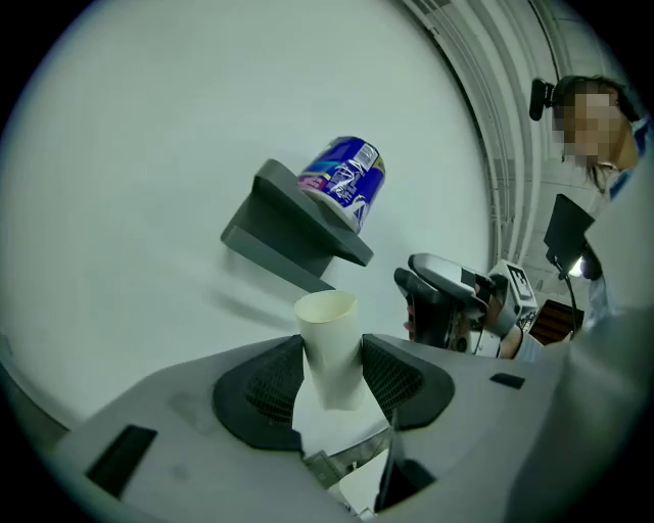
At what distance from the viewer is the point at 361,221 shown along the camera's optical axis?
0.163 meters

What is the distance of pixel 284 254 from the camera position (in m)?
0.232

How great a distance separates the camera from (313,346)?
86 mm

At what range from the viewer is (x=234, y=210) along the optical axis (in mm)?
183

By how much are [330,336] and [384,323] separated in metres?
0.400

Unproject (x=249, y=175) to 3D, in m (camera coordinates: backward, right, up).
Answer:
(-0.182, -0.108, 0.117)

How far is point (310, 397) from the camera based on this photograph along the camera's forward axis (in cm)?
33.5

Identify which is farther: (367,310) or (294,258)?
(367,310)

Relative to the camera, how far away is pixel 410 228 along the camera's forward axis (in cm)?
38.6

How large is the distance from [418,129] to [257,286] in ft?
1.922

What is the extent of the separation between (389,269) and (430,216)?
0.251 meters

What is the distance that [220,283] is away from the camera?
19.2 cm

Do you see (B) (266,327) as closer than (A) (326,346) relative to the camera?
No

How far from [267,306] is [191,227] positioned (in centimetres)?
16.1

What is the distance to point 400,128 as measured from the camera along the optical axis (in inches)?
11.85

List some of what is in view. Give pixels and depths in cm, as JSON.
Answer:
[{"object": "empty cream cardboard tube", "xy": [330, 343], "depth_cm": 8.2}, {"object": "blue printed wrapper", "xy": [345, 184], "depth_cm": 14.7}]

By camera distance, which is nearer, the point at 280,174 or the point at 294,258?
the point at 280,174

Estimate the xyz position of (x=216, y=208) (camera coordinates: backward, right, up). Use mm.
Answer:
(-171, -148, 68)
